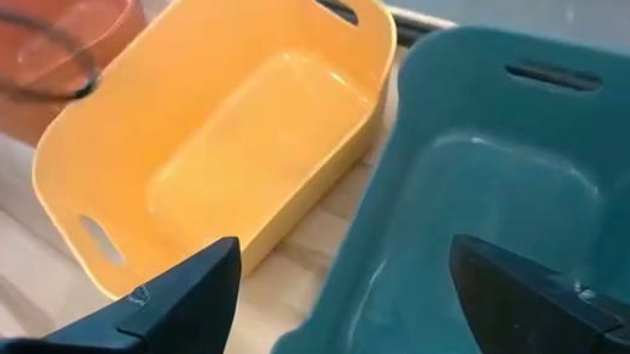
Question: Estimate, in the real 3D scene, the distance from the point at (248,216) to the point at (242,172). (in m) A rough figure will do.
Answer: It's about 0.05 meters.

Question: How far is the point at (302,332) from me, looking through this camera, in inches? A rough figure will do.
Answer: Maybe 10 inches.

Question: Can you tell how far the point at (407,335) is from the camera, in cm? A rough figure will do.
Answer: Its depth is about 31 centimeters.

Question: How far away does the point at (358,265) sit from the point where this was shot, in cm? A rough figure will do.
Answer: The depth is 31 centimeters.

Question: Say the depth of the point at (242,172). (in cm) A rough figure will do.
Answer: Estimated at 39 centimeters.

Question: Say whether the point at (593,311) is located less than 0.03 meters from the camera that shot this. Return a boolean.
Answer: false

